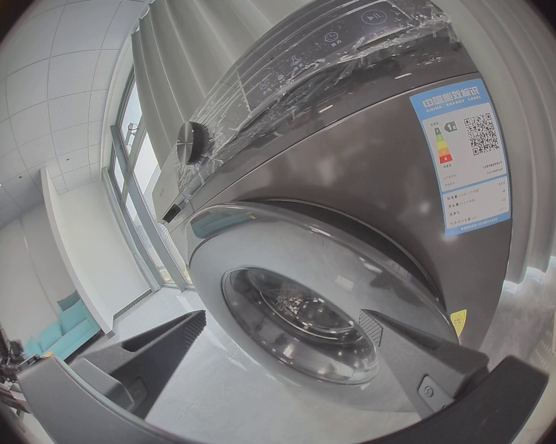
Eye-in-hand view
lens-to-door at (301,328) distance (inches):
15
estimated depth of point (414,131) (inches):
3
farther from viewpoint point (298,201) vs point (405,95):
point (298,201)
